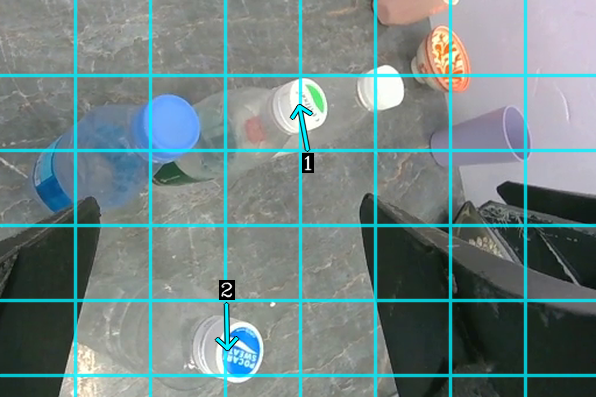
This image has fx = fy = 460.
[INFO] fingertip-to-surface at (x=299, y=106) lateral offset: 41 mm to the right
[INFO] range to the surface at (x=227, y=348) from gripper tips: 116 mm
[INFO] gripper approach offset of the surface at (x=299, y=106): 112 mm
